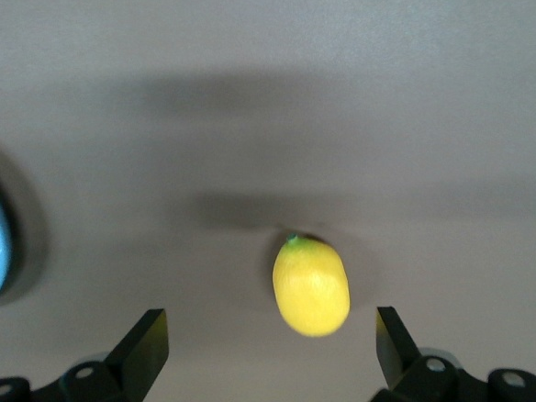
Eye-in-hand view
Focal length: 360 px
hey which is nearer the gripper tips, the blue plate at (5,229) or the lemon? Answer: For the blue plate versus the lemon, the item nearer the tool tip is the lemon.
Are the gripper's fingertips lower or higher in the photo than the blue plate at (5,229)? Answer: In the photo, the gripper's fingertips appear lower than the blue plate at (5,229).
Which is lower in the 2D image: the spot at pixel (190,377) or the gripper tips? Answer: The spot at pixel (190,377) is lower in the 2D image.
